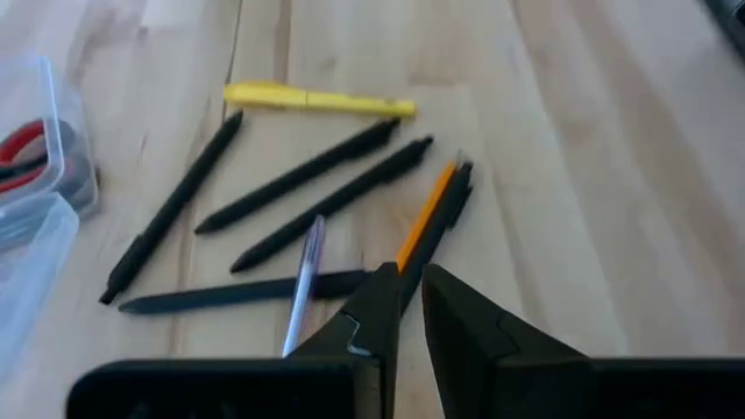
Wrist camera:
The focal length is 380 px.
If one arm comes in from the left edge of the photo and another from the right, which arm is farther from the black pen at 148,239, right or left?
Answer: right
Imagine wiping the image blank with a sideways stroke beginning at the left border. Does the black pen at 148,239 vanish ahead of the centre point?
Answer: yes
